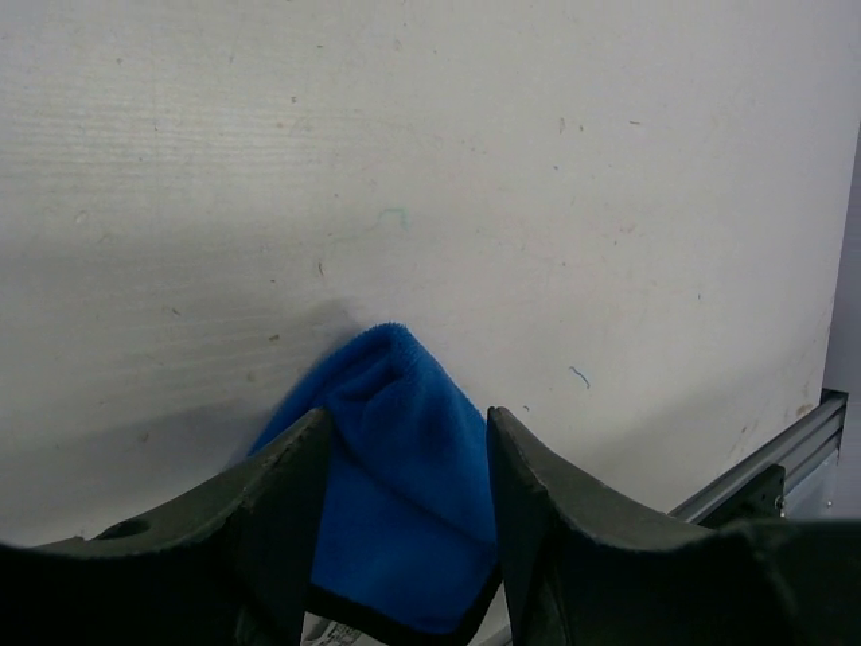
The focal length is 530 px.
- Please determine whether the small blue pen stroke located at (401, 214) exceeds 40 mm in straight-line distance from the gripper's fingertips. Yes or no?
= Yes
- Quick one: in the image, is the small blue pen stroke located at (401, 214) down or up from the blue towel located at (408, 528)?
= up
